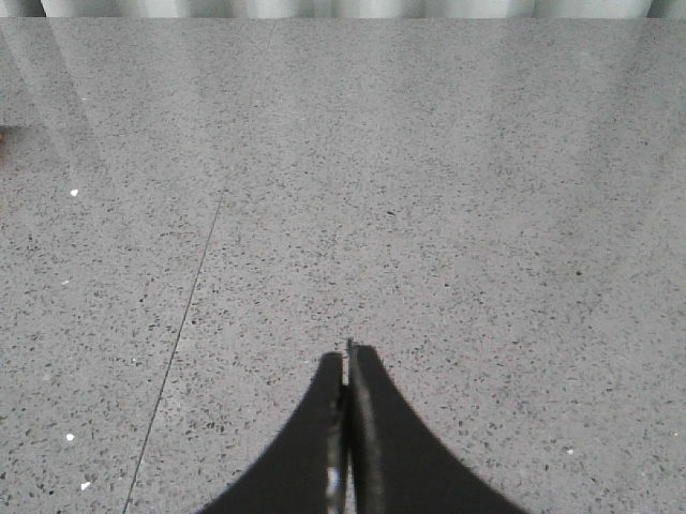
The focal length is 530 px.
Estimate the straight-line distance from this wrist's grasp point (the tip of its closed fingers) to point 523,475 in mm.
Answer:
164

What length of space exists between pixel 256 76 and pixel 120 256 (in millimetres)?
260

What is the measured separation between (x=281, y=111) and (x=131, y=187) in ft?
0.500

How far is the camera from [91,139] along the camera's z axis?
44.6cm

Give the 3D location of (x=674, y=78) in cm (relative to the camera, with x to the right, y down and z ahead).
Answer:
(32.7, -16.2, 51.9)

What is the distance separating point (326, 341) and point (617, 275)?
0.611 ft

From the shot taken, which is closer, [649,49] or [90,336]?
[90,336]

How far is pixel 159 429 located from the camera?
25.7 cm

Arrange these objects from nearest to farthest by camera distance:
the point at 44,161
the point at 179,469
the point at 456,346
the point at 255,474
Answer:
the point at 255,474, the point at 179,469, the point at 456,346, the point at 44,161

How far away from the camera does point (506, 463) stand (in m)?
0.244

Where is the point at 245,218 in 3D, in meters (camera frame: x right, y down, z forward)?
(-0.066, -0.018, 0.370)

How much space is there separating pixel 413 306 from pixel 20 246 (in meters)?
0.259

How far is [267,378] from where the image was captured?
0.277 meters

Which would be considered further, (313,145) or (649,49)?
(649,49)

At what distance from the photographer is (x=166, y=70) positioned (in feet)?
1.767

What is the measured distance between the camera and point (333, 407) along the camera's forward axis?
0.288 feet

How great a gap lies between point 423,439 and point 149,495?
0.661 ft

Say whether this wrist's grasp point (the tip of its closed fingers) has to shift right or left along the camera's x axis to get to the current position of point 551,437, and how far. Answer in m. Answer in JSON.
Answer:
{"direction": "right", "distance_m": 0.098}

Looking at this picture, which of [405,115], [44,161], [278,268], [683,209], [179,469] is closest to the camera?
[179,469]

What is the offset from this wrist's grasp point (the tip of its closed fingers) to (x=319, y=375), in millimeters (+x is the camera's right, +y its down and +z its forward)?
(-7, -7, -17)

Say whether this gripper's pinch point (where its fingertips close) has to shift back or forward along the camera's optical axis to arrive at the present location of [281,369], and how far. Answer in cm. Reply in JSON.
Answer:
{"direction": "forward", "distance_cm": 16.4}

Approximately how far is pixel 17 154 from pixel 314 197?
24.8cm

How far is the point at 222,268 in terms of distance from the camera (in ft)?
1.100

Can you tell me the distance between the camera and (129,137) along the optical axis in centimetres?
44.7

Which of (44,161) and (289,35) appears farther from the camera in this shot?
(289,35)

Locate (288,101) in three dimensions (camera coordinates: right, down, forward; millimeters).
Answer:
(-47, -134, 493)

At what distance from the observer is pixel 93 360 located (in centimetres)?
28.6
